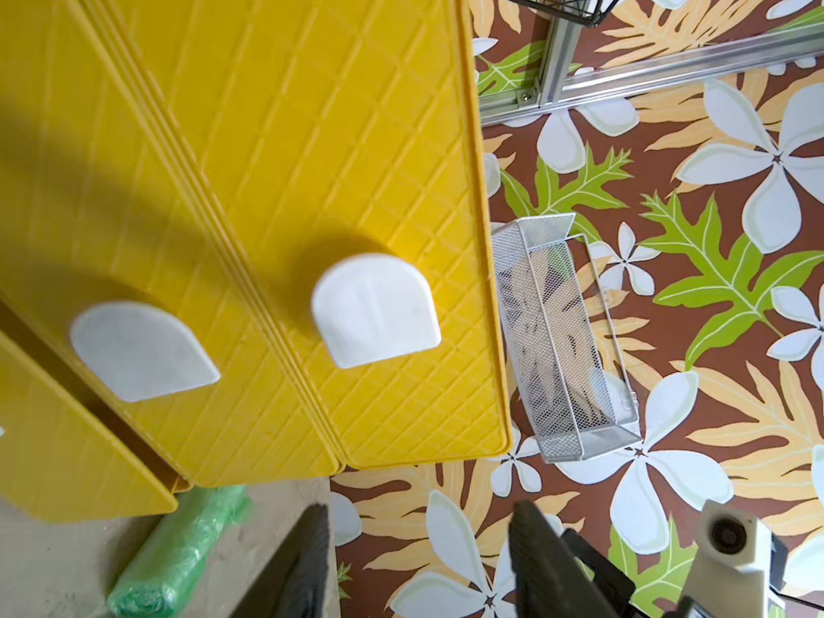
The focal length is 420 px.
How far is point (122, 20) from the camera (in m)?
0.08
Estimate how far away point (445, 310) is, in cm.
12.9
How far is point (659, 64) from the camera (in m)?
0.63
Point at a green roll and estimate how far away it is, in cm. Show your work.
Location: (162, 574)
Edges: (152, 532), (204, 568)
Span in pixels = sqrt((204 - 152)^2 + (568 - 532)^2) = 63 px
Actual span: about 3.6 cm
Distance from the camera = focal length * actual span / span in pixels = 420 * 3.6 / 63 = 24.0 cm
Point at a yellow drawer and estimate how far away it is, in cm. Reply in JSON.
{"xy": [58, 465], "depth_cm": 16.3}
